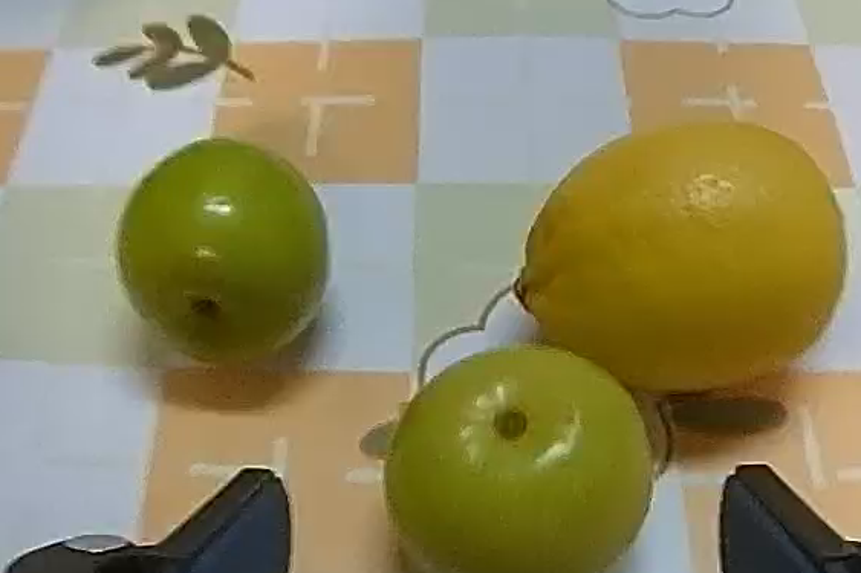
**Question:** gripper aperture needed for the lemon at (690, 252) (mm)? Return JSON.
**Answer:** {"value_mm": 62}

